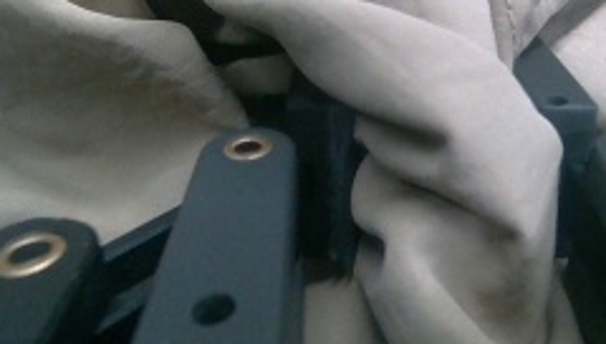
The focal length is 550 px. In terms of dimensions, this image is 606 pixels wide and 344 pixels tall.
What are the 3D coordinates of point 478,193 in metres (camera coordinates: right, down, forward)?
(0.025, 0.003, 0.078)

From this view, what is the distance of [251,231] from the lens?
0.071m

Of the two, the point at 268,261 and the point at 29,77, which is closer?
the point at 268,261

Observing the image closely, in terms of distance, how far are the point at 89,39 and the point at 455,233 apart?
0.242ft

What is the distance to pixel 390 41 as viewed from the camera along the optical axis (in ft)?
0.265

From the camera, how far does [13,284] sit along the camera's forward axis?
68 millimetres

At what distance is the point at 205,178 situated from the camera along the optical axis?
81mm

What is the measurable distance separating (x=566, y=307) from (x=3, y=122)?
0.374ft

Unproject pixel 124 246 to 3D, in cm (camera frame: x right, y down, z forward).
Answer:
(-2.5, 1.0, 8.3)

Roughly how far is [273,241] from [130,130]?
6.0cm

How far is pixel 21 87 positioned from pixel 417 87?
80mm

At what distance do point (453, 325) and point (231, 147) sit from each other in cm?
4.3

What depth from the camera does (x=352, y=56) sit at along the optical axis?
8.2 centimetres

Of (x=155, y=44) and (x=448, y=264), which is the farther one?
(x=155, y=44)

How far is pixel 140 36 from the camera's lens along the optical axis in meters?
0.105

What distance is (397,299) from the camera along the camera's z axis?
81 mm

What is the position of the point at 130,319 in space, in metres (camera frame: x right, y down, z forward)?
(-0.022, 0.019, 0.077)

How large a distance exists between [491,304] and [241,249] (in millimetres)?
39

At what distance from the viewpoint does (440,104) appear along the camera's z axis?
7.9 cm

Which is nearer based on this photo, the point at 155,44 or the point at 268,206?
the point at 268,206

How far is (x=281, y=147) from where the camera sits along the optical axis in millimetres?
86
